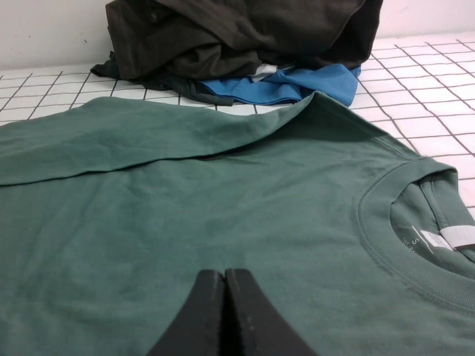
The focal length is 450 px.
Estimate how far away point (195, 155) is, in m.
0.468
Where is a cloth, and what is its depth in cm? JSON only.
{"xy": [289, 85], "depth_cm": 56.1}
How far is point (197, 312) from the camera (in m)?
0.091
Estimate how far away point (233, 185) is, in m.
0.423
